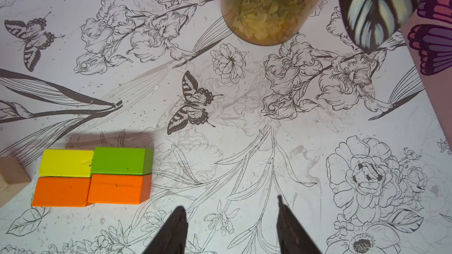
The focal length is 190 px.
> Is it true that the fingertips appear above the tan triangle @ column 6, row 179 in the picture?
no
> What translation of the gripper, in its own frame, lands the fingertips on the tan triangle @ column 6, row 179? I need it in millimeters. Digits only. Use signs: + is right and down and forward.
(-266, 81, 99)
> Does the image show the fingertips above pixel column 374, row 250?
yes
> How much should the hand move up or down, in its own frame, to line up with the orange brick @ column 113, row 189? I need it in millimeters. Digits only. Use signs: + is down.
88
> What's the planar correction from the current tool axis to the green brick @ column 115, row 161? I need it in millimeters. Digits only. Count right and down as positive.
(-141, 66)
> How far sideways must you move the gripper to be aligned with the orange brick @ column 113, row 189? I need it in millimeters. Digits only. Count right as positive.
-139
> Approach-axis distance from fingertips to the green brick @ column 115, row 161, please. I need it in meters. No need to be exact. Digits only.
0.11
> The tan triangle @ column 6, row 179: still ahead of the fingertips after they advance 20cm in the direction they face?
no
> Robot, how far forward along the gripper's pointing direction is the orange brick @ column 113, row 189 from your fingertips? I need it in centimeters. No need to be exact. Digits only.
9
